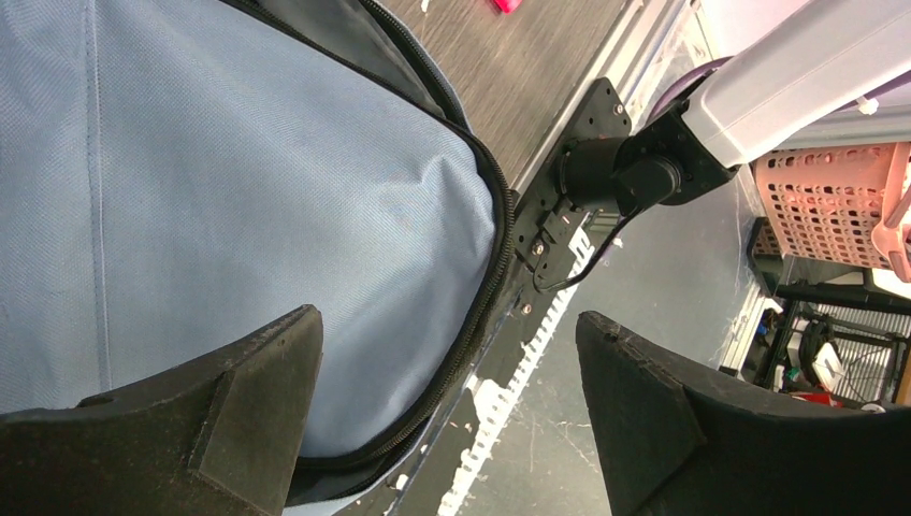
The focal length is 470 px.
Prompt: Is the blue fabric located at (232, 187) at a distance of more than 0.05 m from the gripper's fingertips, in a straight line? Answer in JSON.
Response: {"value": true}

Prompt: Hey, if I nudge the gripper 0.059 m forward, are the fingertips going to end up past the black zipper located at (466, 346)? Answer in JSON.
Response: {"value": true}

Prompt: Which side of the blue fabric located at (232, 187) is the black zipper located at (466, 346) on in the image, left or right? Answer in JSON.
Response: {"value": "right"}

